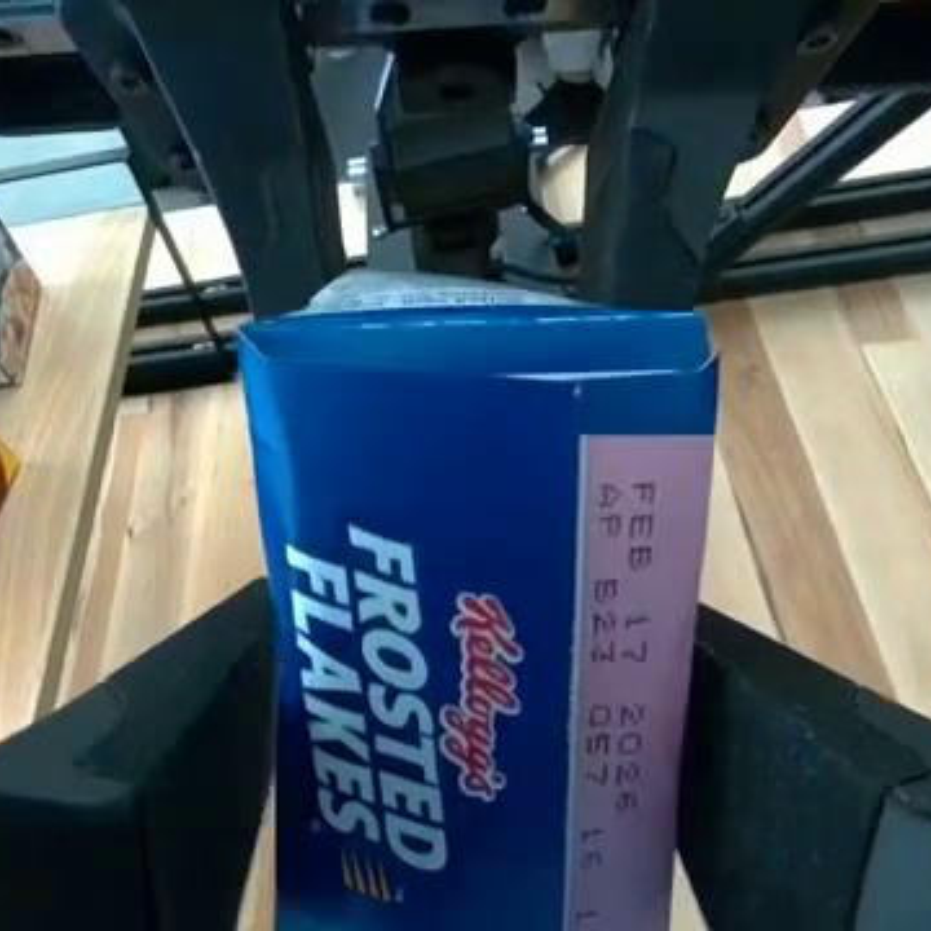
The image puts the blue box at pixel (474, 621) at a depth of 8 cm.
